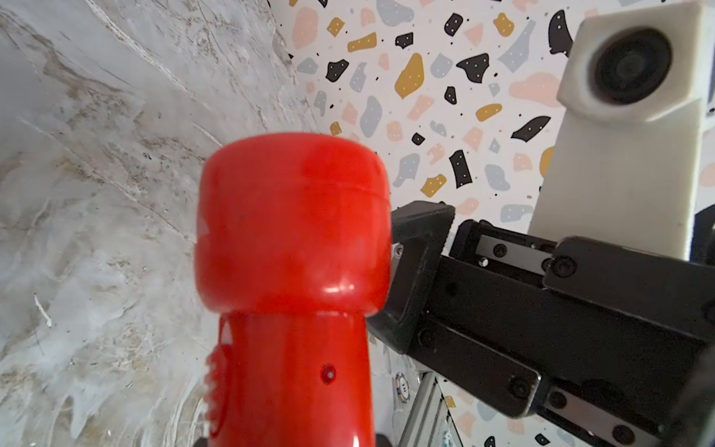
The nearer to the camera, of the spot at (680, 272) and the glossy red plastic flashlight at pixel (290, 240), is the glossy red plastic flashlight at pixel (290, 240).
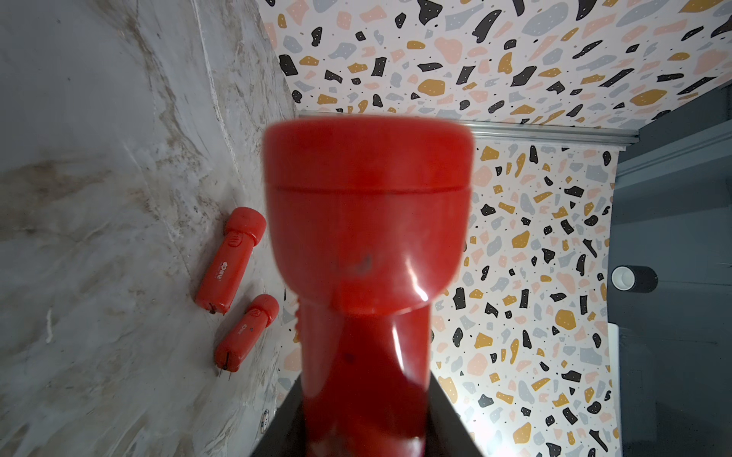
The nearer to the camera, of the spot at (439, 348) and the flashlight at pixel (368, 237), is the flashlight at pixel (368, 237).
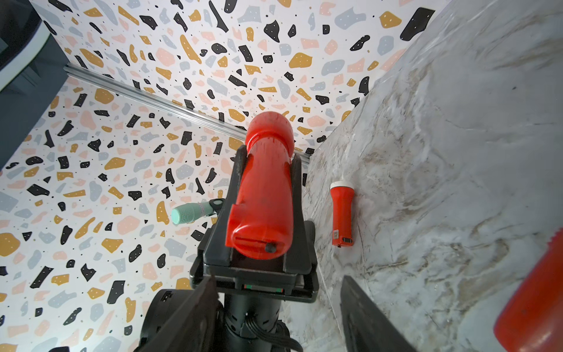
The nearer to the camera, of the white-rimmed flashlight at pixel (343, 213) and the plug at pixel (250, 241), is the plug.
